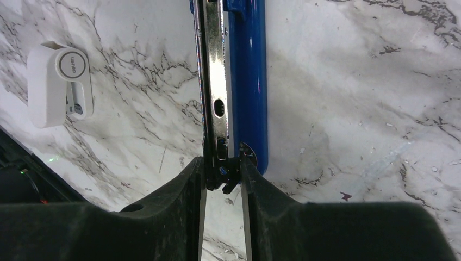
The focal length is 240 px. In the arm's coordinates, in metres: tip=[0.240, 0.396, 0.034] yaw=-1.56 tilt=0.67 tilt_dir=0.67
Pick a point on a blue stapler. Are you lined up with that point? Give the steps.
Blue stapler: at (229, 26)
Spot straight below the gripper: (235, 150)
Gap right in the image ≈ 0.010 m (measured parallel to the ground, though from here the point appears left of the landing spot)
Gap up in the image ≈ 0.078 m
Image right, in the arm's axes = (cos(yaw), sin(yaw)) = (cos(-1.56), sin(-1.56)) = (0.011, -1.000)
Image up, in the arm's axes = (-sin(yaw), cos(yaw)) = (1.000, 0.011)
Move = gap right × image right + gap up × image up = 0.010 × (0.011, -1.000) + 0.078 × (1.000, 0.011) = (0.078, -0.009) m
Target = tip + move = (0.240, 0.396) + (0.078, -0.009) = (0.318, 0.387) m
Distance to move = √(0.078² + (-0.009)²) = 0.079 m
Lined up (within 0.02 m)? 0.079 ≥ 0.02, so no
